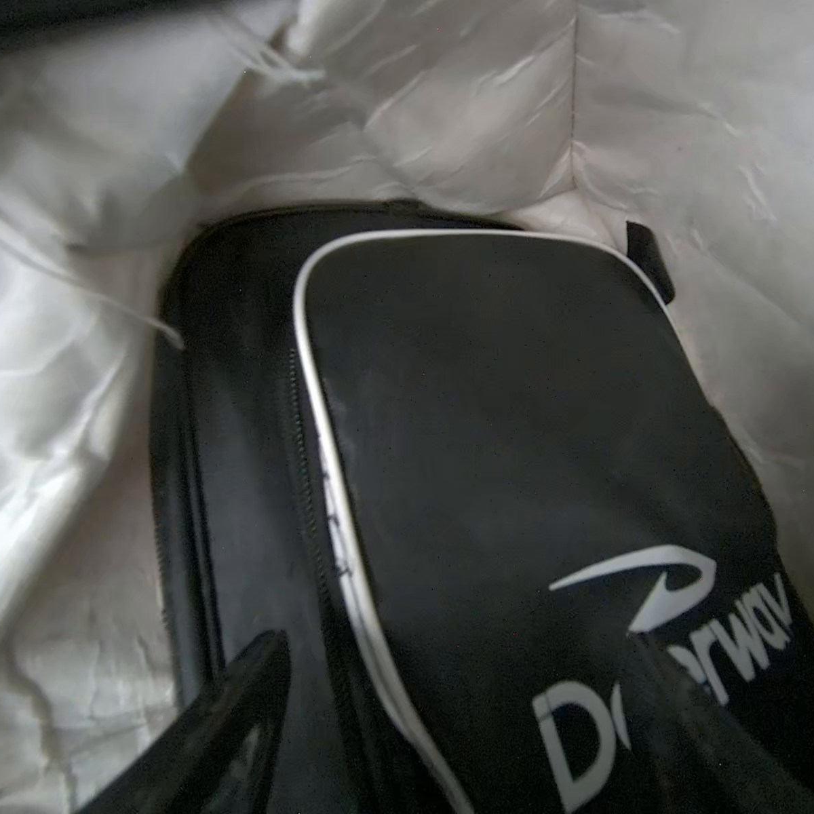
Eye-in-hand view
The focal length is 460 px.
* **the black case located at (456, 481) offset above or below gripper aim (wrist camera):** Up: 1.7 centimeters.
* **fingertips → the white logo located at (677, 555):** 7.2 centimeters.
